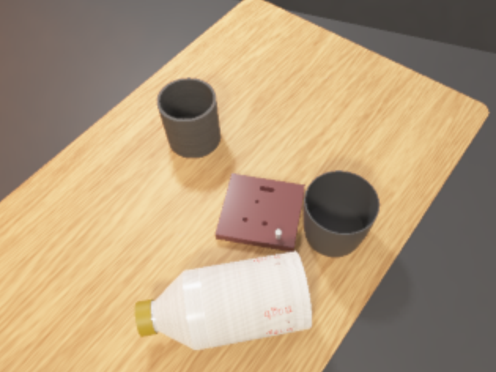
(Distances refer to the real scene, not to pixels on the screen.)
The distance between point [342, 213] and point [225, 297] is 16.7 cm.
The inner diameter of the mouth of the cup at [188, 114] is 5.6 cm.
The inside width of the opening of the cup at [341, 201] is 6.6 cm.
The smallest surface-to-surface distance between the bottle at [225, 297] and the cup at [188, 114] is 15.2 cm.
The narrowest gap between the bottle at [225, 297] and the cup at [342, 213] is 2.7 cm.
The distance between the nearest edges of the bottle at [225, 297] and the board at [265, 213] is 2.4 cm.
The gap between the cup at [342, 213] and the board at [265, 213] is 0.5 cm.
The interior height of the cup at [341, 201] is 5.0 cm.
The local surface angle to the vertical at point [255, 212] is 89 degrees.
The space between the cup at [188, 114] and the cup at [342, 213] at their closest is 13.0 cm.
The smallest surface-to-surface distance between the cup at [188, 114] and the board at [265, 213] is 4.3 cm.
